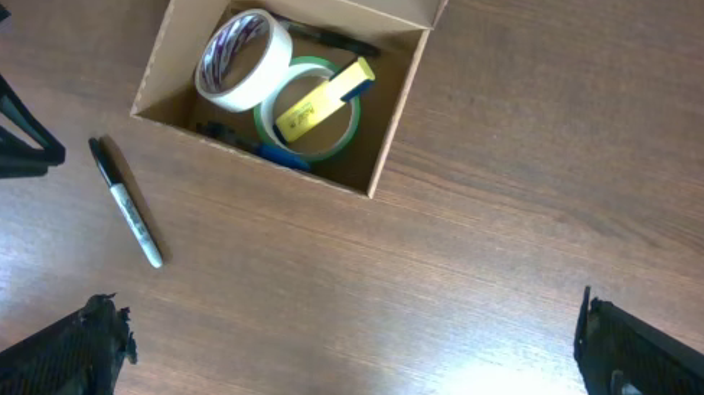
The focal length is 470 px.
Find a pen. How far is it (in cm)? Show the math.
Position in the image: (103, 159)
Endpoints: (93, 138), (158, 267)
Apparent size = sqrt((158 - 93)^2 + (267 - 138)^2) = 144 px
Actual size ≈ 13.8 cm
Depth = focal length * actual size / apparent size = 470 * 13.8 / 144 = 45.0 cm
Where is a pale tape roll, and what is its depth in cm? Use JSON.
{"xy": [253, 23], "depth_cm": 42.2}
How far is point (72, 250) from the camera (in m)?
0.446
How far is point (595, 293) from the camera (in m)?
0.438
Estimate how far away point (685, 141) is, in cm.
44.1
